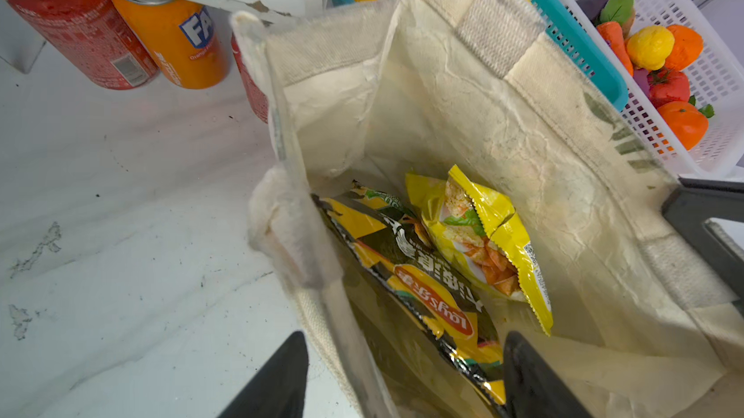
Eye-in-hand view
Query: left/right distance from the fingertips to the red soda can near (78,26)
Report lengths in centimetres. Number only. Count right as positive.
Result: -25.9
Query: To line the hand up with the orange soda can near (174,41), how far left or right, and how far up or down in centimetres? Number only. Positive means right and down.
Result: [-20.2, -7.1]
Query: How far forward is the orange soda can near (174,41), measured from the fingertips along where the gripper points in centimetres? Number only.
Result: 22.8
Query: distance gripper fingertips→the small yellow snack packet near (484,240) in centimetres? Number only.
Result: 14.4
Query: How far forward is the red soda can near (78,26), measured from the fingertips along where the gripper points in centimetres? Number only.
Result: 20.5
